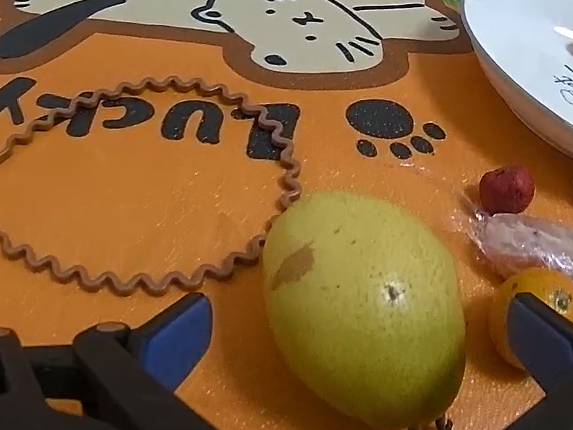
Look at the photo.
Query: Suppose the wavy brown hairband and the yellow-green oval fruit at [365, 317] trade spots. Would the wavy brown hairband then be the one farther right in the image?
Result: yes
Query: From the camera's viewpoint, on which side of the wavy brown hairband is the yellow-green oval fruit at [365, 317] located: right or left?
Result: right
